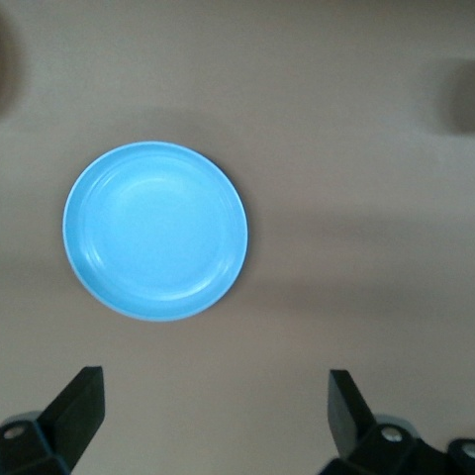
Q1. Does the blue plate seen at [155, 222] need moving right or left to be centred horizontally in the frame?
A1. right

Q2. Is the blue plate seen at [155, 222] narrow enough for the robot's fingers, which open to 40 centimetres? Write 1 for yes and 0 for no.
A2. 1

